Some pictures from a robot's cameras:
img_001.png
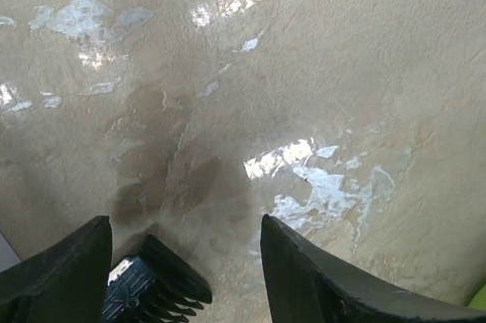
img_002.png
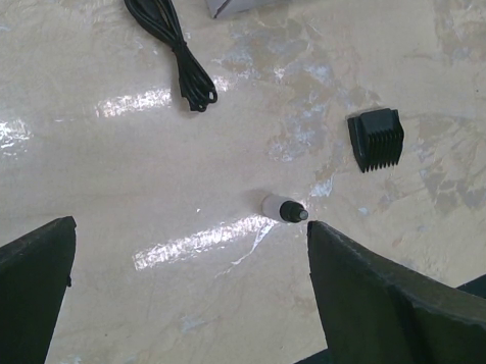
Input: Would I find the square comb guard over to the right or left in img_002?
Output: right
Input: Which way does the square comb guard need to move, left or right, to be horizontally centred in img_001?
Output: right
